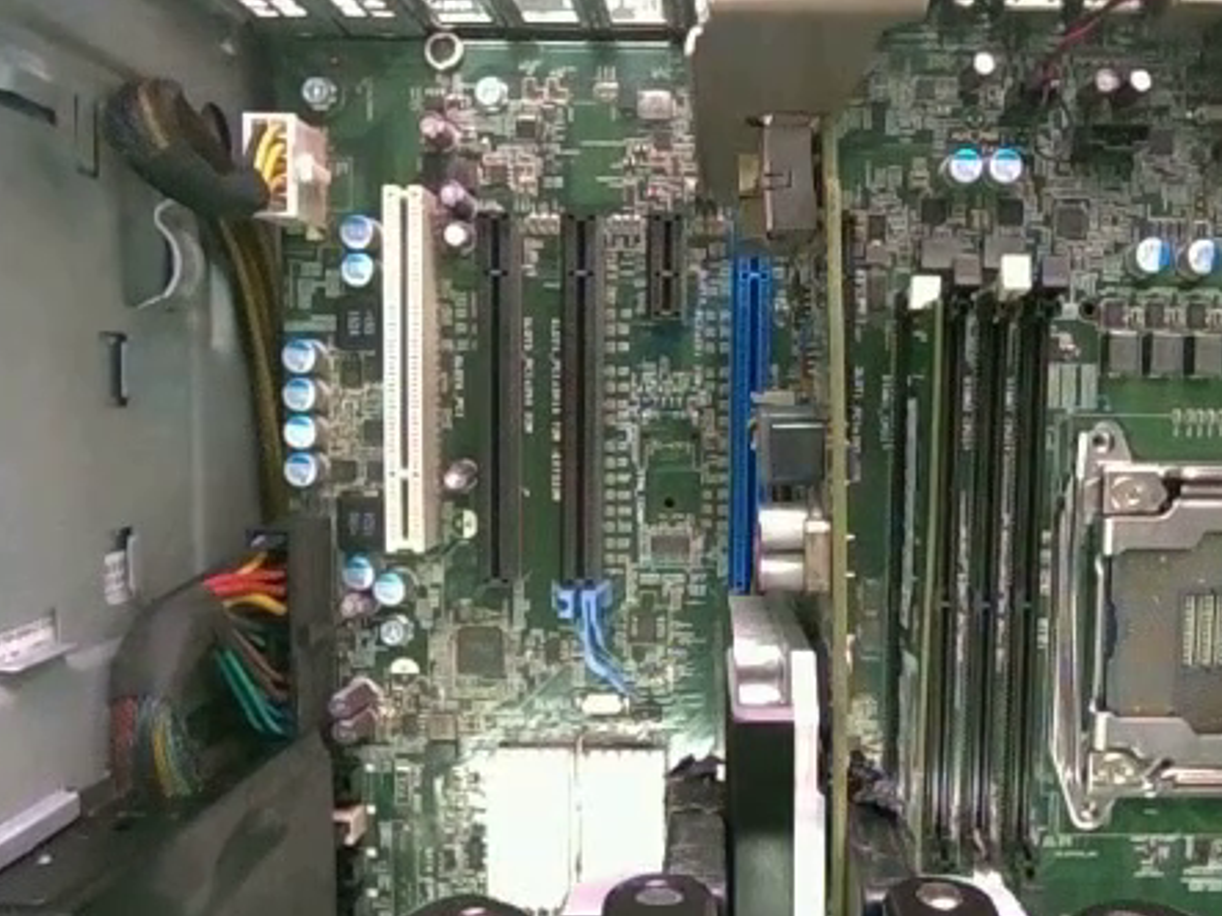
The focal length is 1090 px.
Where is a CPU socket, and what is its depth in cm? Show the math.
Position in the image: (1204, 575)
Edges: (1204, 795), (1209, 464)
Size in pixels = sqrt((1209 - 1204)**2 + (795 - 464)**2) = 331 px
True size ~ 8.4 cm
Depth = focal length * true size / size in pixels = 1090 * 8.4 / 331 = 27.7 cm
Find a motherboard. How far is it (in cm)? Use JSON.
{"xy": [1204, 655], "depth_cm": 27.1}
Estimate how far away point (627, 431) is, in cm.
26.9
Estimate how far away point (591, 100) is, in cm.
26.3
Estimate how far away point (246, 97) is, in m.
0.258
